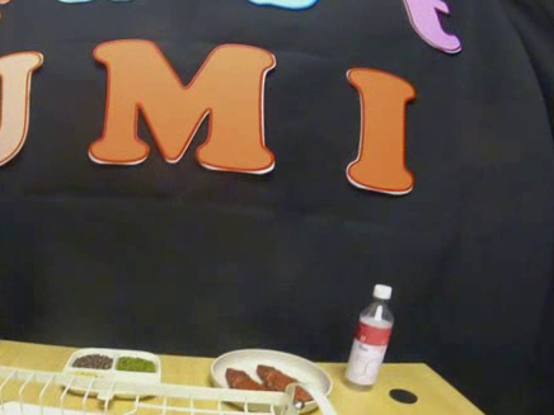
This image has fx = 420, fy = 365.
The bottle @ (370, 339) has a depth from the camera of 65.0 cm.
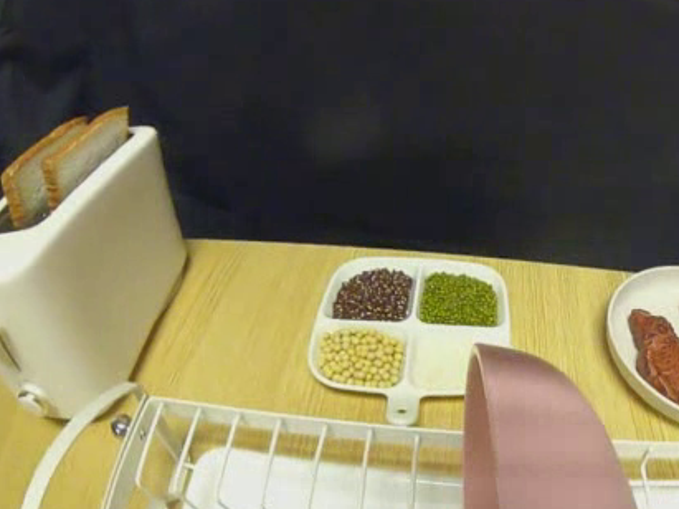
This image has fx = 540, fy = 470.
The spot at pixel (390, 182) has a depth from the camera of 59.8 cm.
